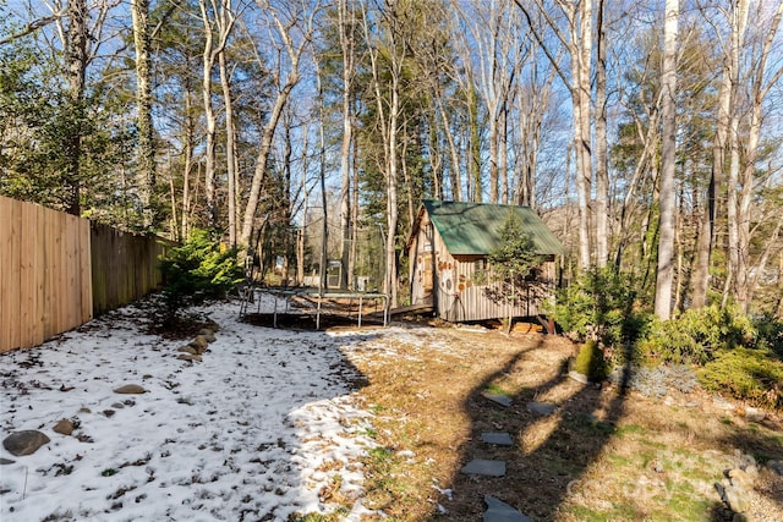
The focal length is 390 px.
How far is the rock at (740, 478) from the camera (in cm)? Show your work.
Edge pixels: (727, 474), (754, 483)
Real size: about 25.6 cm
Size in pixels = sqrt((754 - 727)^2 + (483 - 474)^2) = 28 px
Depth = focal length * real size / size in pixels = 390 * 25.6 / 28 = 356.6 cm
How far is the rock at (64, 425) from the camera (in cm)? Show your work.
Edge pixels: (52, 427), (77, 427)
Real size: about 18.7 cm
Size in pixels = 77 - 52 = 25 px
Depth = focal length * real size / size in pixels = 390 * 18.7 / 25 = 291.7 cm
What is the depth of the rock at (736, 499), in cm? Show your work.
Edge pixels: (736, 487), (736, 513)
Real size: about 20.7 cm
Size in pixels = 513 - 487 = 26 px
Depth = focal length * real size / size in pixels = 390 * 20.7 / 26 = 310.5 cm
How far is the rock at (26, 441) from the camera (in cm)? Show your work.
Edge pixels: (2, 446), (50, 438)
Real size: about 33.1 cm
Size in pixels = sqrt((50 - 2)^2 + (446 - 438)^2) = 49 px
Depth = focal length * real size / size in pixels = 390 * 33.1 / 49 = 263.4 cm
